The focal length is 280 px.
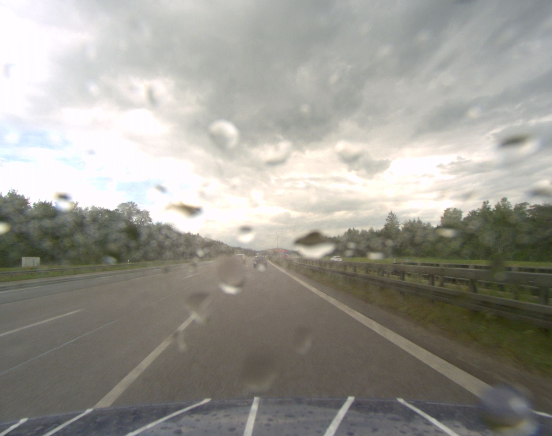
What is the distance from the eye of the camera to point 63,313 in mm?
8015

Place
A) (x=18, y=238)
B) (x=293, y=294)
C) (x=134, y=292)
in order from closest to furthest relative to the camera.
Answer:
(x=293, y=294) → (x=134, y=292) → (x=18, y=238)

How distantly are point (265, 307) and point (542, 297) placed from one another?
20.5ft

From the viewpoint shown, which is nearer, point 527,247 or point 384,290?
point 384,290

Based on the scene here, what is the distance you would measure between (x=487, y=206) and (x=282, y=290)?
72.3m

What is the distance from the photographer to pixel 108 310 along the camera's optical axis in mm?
8275

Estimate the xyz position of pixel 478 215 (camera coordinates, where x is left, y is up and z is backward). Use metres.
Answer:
(-46.35, 0.04, -68.48)

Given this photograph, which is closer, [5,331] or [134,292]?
[5,331]

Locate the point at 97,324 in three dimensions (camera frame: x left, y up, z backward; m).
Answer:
(4.56, -2.70, -6.48)

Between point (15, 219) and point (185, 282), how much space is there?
3892 cm

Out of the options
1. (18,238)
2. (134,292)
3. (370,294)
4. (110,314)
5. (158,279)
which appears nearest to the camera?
(110,314)

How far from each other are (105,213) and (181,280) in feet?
192

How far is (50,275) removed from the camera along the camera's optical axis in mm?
24993

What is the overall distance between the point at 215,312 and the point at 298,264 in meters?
19.2

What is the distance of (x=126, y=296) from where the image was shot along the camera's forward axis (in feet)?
37.1

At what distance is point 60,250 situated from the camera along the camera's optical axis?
40.6 metres

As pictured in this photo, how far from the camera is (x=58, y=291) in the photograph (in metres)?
13.4

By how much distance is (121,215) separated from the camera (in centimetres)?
6694

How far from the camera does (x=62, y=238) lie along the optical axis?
1653 inches

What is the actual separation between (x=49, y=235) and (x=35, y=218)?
4.91 meters

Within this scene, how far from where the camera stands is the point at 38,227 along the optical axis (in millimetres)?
40726

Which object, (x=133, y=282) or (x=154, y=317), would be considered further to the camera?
(x=133, y=282)

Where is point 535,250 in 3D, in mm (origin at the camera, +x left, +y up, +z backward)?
(-45613, -6236, -52350)
